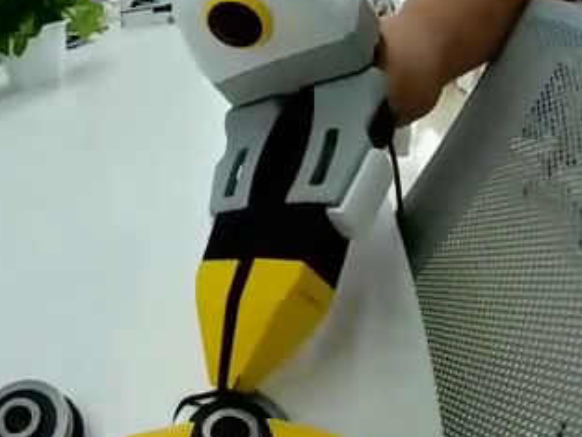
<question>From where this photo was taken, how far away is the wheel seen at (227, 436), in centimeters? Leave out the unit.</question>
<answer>12.0</answer>
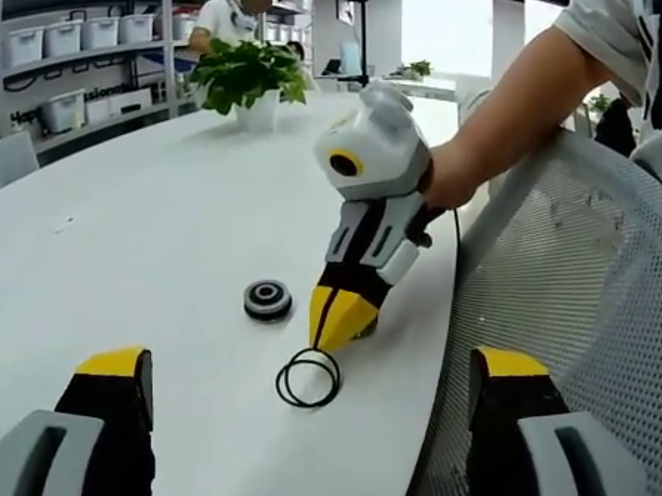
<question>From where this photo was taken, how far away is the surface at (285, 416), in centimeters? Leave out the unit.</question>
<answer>19.7</answer>
